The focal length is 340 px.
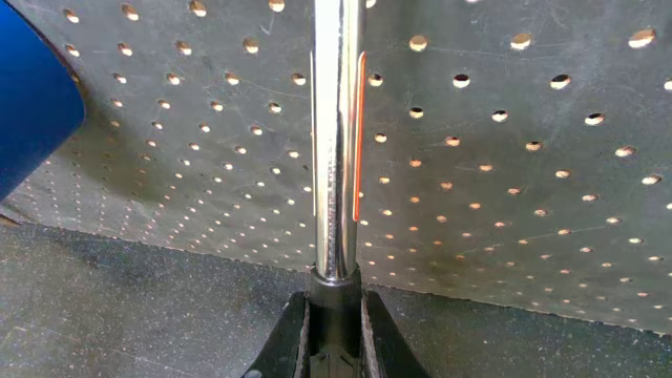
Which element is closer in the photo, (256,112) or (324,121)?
(324,121)

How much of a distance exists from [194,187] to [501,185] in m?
0.16

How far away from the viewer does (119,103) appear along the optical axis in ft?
0.50

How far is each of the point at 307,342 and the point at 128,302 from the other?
284 millimetres

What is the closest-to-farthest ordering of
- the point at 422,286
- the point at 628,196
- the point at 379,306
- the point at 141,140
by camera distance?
the point at 379,306 < the point at 628,196 < the point at 141,140 < the point at 422,286

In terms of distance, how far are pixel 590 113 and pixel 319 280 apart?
0.09m

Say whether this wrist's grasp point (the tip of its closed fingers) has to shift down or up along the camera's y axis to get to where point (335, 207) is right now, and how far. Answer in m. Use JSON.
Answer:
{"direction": "up", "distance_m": 0.027}

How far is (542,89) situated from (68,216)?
37.5cm

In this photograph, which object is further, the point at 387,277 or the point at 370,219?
the point at 387,277

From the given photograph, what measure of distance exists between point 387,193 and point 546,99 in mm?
75

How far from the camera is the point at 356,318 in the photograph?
90 millimetres

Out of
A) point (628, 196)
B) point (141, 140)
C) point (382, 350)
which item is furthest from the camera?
point (141, 140)

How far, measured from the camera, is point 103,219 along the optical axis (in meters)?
0.30

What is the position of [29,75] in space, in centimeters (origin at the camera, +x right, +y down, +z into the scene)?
(-11.2, -4.3, 12.6)

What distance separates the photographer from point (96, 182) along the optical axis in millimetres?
232

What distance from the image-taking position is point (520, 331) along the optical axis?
8.70 inches

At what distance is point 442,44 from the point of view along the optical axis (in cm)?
9.3

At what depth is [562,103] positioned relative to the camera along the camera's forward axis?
98 mm

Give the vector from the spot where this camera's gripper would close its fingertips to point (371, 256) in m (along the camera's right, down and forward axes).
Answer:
(0.023, 0.011, 0.120)

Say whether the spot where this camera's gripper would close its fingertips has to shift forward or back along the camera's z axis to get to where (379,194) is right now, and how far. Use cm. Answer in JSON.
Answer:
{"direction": "forward", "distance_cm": 6.1}

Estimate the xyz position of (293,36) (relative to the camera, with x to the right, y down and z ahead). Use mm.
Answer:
(-12, -47, 103)

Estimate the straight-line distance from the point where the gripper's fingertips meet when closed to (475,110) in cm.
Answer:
7.2

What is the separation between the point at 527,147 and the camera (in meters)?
0.12

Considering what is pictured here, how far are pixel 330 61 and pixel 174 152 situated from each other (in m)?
0.14

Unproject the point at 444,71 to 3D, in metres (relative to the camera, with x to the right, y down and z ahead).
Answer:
(0.032, -0.035, 0.100)

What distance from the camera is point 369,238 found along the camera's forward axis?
199 millimetres

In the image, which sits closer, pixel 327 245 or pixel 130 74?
pixel 327 245
